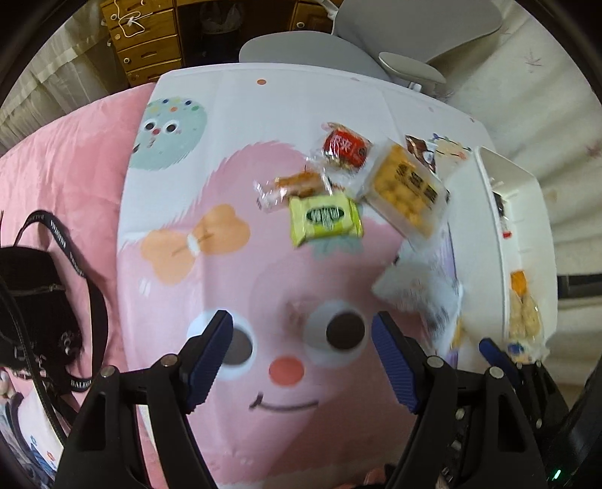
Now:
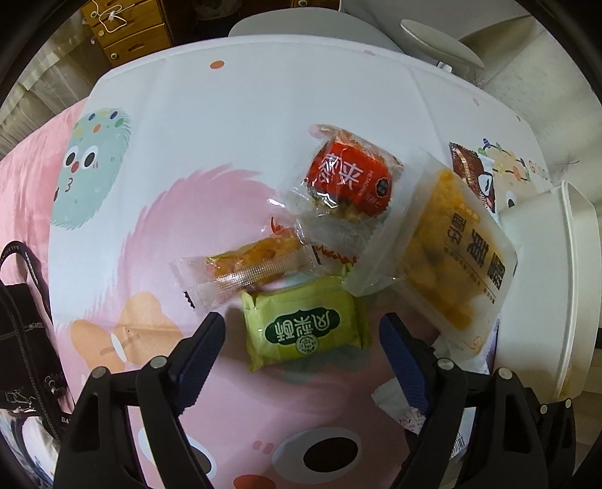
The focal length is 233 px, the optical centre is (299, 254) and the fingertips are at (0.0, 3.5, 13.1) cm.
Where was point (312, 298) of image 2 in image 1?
[329, 200]
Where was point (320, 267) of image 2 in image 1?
[331, 190]
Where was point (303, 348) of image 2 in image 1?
[326, 227]
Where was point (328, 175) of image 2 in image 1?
[334, 144]
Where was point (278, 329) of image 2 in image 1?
[312, 215]
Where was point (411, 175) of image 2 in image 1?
[377, 147]
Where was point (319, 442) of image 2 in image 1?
[337, 316]
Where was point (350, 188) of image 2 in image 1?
[345, 151]
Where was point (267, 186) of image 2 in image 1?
[301, 152]
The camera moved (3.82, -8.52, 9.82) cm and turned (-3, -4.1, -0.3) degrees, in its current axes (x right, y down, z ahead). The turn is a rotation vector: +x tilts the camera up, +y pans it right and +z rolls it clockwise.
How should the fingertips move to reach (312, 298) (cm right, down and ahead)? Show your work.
Match in image 1: (329, 200)
Lens distortion: small
With the camera's turn undone = (329, 200) rotated by (3, 4.1, 0.3) degrees = (347, 186)
Disparity in y = 186 - 298 = -112 px
Pixels from centre = 186 - 254 = -68 px
Depth = (focal length × move down - pixels from centre × move ahead) / disparity = (233 × (-8.52) - (-68) × 9.82) / (-112) = (-1985.16 - (-667.76)) / (-112) = -1317.4 / (-112) = 11.8 cm
Right of the camera = (x - centre x) × depth / focal length = (312 - 299) × 11.8 / 233 = 0.7 cm
Down from the camera = (y - centre y) × depth / focal length = (298 - 254) × 11.8 / 233 = 2.2 cm
From the fingertips = (right, down, depth) - fingertips = (0.7, 2.2, 11.8) - (0.0, 3.5, 13.1) = (0.7, -1.3, -1.3) cm
Between the fingers? maybe
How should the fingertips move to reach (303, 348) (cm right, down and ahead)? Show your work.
Match in image 1: (326, 227)
Lens distortion: small
With the camera's turn undone = (326, 227) rotated by (3, 4.1, 0.3) degrees = (344, 214)
Disparity in y = 214 - 348 = -134 px
Pixels from centre = 214 - 254 = -40 px
Depth = (focal length × move down - pixels from centre × move ahead) / disparity = (233 × (-8.52) - (-40) × 9.82) / (-134) = (-1985.16 - (-392.8)) / (-134) = -1592.36 / (-134) = 11.9 cm
Right of the camera ≈ 0.2 cm
Down from the camera ≈ 5.1 cm
From the fingertips = (right, down, depth) - fingertips = (0.2, 5.1, 11.9) - (0.0, 3.5, 13.1) = (0.2, 1.6, -1.2) cm
Between the fingers? maybe
